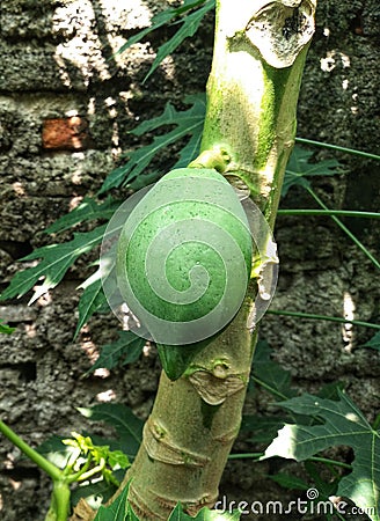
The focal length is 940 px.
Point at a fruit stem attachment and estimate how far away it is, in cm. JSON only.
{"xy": [212, 160], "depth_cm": 74.2}
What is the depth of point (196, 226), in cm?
63.4
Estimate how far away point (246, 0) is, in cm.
75.1
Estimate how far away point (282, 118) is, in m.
0.78
